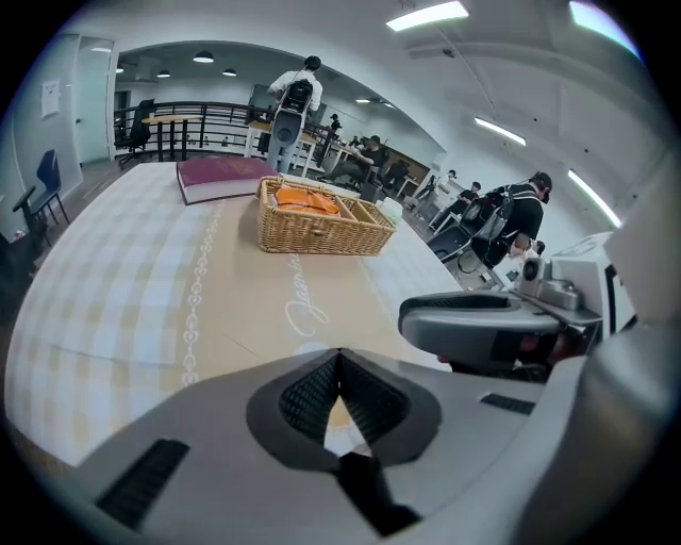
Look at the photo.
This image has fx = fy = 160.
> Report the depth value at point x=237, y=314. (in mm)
Approx. 187 mm
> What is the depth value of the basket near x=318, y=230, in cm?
Approx. 28.2 cm
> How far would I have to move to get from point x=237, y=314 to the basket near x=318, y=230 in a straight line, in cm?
Approx. 18.8 cm
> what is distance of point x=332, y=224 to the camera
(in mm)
Approx. 287 mm
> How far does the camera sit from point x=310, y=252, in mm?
Approx. 322 mm
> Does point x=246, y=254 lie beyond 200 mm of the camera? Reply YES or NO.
YES
